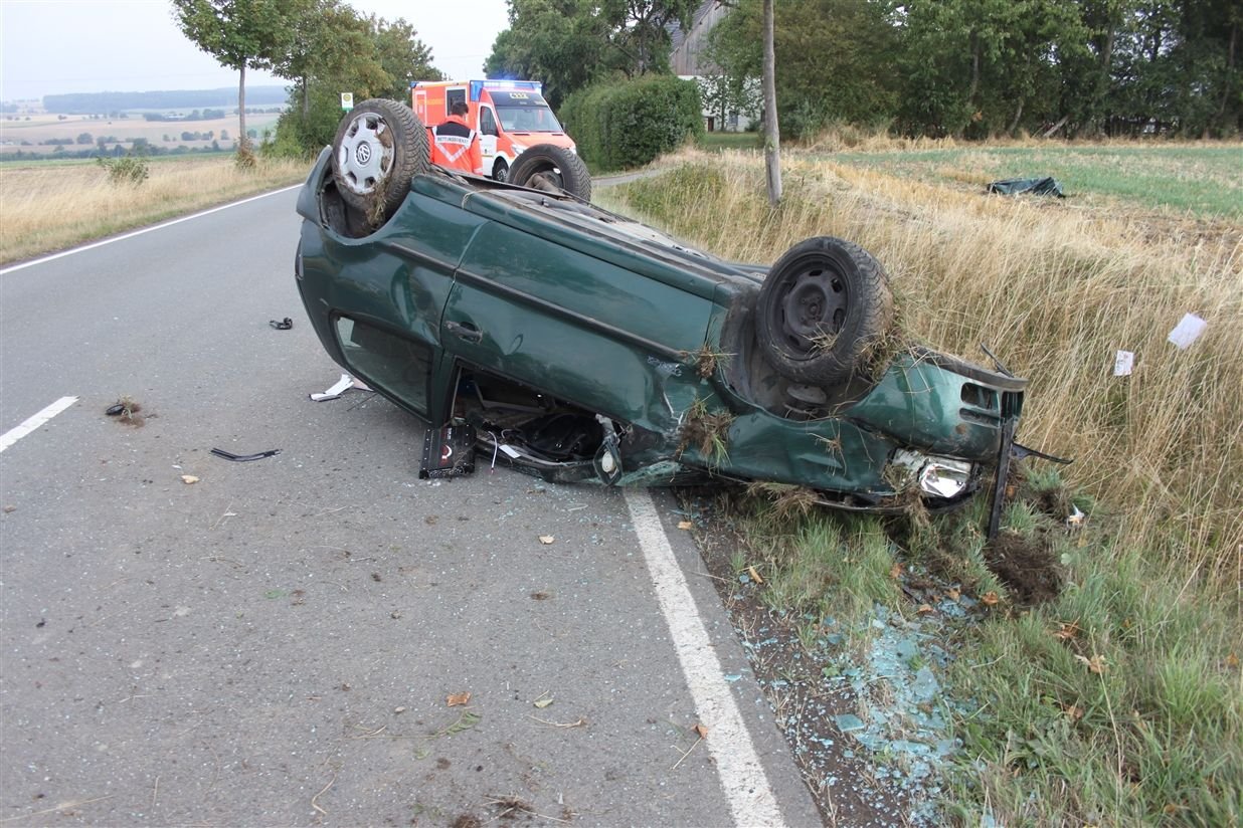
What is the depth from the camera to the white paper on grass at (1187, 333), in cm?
519.9
